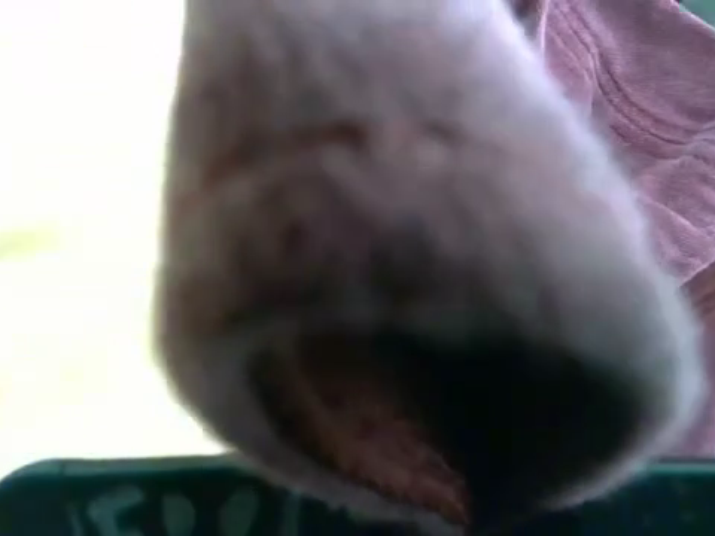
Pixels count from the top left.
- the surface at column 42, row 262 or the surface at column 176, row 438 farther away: the surface at column 176, row 438
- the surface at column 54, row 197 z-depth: 20.6 cm
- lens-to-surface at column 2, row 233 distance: 19.2 cm
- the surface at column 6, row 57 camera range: 19.4 cm
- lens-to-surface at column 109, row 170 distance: 22.4 cm
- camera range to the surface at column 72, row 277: 21.1 cm
